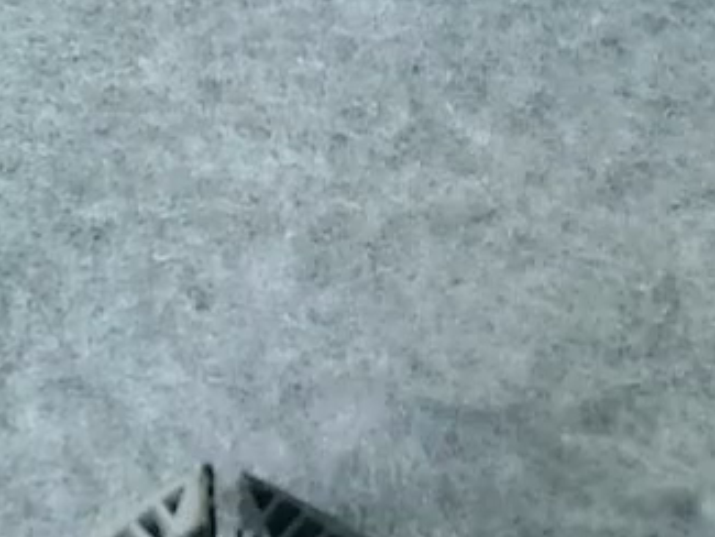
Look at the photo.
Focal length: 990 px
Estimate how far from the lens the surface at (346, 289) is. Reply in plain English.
The distance from the camera to the surface at (346, 289) is 0.193 m.
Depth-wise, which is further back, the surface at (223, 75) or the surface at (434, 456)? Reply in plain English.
When the surface at (223, 75) and the surface at (434, 456) are compared by camera distance, the farther is the surface at (223, 75).
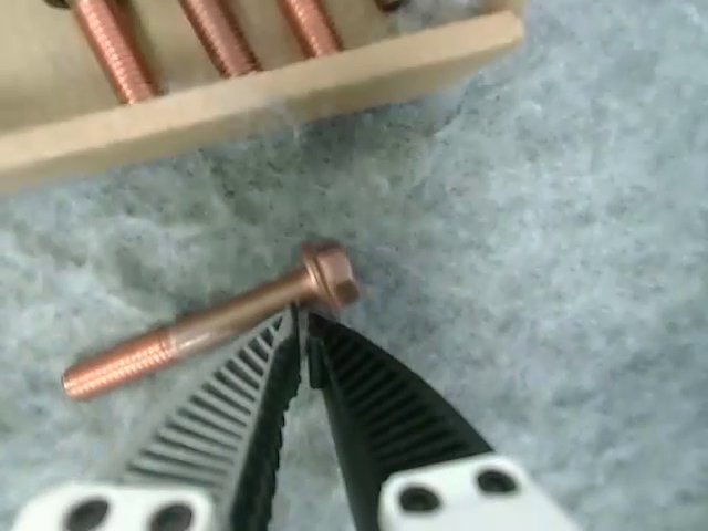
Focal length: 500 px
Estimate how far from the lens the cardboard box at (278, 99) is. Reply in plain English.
The distance from the camera to the cardboard box at (278, 99) is 0.091 m.
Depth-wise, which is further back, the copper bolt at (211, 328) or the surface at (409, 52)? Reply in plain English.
When the copper bolt at (211, 328) and the surface at (409, 52) are compared by camera distance, the farther is the copper bolt at (211, 328).
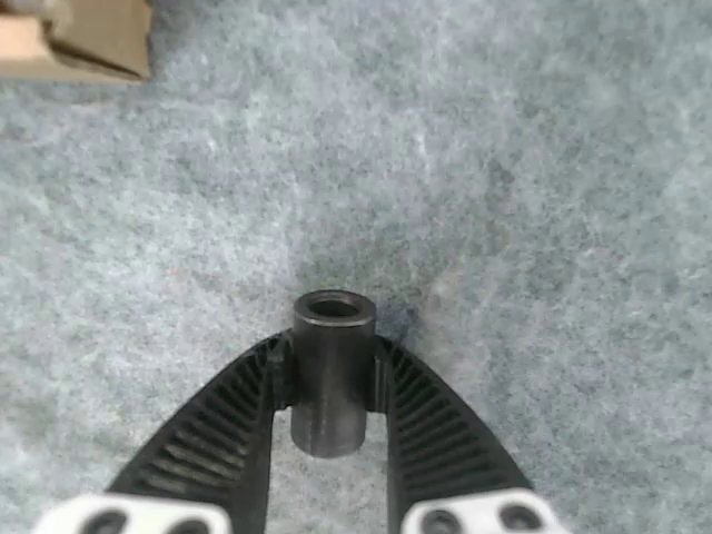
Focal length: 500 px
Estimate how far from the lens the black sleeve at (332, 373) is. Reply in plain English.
The distance from the camera to the black sleeve at (332, 373) is 0.109 m.
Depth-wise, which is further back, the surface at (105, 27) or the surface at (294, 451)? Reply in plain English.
When the surface at (105, 27) and the surface at (294, 451) are compared by camera distance, the farther is the surface at (294, 451).
